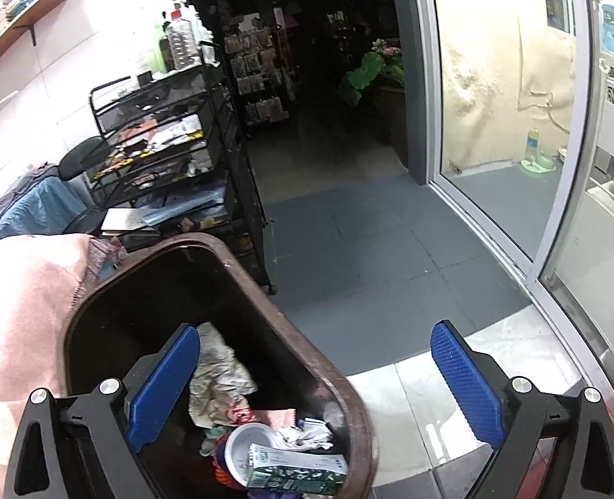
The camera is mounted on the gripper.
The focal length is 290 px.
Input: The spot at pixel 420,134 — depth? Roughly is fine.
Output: roughly 131 centimetres
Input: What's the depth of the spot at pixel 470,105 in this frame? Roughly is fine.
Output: roughly 117 centimetres
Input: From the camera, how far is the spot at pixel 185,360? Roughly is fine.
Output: roughly 10 centimetres
